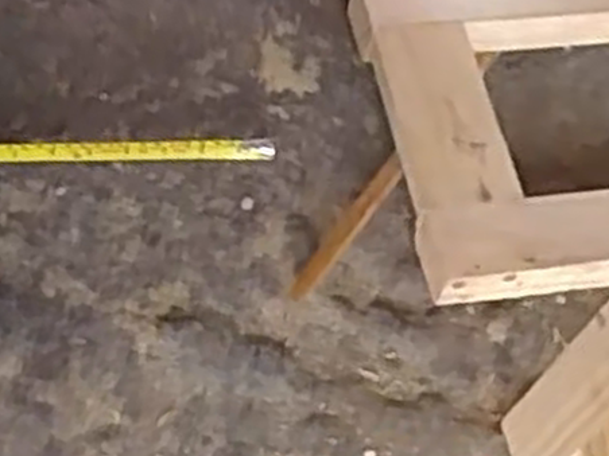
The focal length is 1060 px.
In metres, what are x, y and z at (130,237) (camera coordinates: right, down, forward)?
(-0.118, 0.006, 0.711)

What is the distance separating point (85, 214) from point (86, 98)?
0.102 meters

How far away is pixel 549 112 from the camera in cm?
84.8

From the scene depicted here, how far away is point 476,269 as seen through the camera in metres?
0.697

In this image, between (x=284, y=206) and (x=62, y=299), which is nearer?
(x=62, y=299)

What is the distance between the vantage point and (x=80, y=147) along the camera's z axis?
0.708 m

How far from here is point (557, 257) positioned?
0.704 metres

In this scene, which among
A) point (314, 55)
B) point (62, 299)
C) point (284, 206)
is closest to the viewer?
point (62, 299)

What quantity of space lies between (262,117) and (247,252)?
126mm

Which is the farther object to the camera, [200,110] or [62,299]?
[200,110]

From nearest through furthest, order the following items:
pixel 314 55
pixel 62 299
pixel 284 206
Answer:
1. pixel 62 299
2. pixel 284 206
3. pixel 314 55

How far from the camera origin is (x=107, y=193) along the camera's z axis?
73.0 centimetres

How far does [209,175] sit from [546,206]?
8.91 inches

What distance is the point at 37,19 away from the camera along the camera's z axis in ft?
2.662

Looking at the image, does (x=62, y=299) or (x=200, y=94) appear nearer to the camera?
(x=62, y=299)

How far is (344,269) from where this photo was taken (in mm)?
730

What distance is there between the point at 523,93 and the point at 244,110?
0.708 feet

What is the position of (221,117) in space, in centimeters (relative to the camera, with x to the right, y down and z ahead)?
(-6.2, -8.1, 78.5)

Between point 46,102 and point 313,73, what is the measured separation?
203 mm

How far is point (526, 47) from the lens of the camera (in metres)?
0.844

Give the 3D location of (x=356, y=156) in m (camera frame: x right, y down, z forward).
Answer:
(0.036, -0.051, 0.788)

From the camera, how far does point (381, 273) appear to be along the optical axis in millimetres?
725

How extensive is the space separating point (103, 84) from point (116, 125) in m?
0.040
